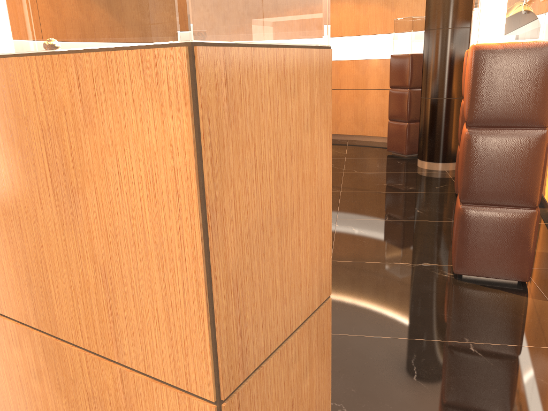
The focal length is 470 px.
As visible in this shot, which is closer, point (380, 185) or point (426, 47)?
point (380, 185)

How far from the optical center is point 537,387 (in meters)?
2.12

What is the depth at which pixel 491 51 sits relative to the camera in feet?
8.95

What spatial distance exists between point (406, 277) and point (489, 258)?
1.76 feet

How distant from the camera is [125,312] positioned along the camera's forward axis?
77cm

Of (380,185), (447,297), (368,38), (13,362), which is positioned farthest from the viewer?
(368,38)

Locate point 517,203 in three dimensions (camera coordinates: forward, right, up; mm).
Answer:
(2913, 1493, 15)

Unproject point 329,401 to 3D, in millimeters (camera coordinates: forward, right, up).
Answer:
(1106, 130, -457)

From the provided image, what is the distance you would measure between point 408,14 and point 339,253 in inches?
219

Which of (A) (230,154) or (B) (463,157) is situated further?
(B) (463,157)

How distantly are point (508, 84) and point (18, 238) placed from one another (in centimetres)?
272

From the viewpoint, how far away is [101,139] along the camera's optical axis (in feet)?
2.26

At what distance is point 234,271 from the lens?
70 cm

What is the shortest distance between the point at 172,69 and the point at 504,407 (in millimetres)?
2065

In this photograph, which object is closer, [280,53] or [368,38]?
[280,53]

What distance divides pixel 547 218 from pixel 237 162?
4.45 metres

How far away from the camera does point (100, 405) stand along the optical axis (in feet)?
2.90

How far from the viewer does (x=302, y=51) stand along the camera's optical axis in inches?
31.2

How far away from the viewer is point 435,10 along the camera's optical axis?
583 cm

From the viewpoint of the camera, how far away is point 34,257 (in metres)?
0.87

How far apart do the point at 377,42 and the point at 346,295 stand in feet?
20.7

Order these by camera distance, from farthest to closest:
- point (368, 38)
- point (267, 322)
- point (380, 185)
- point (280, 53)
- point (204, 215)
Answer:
point (368, 38) → point (380, 185) → point (267, 322) → point (280, 53) → point (204, 215)

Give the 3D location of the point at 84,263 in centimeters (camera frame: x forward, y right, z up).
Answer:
(79, -32, -10)
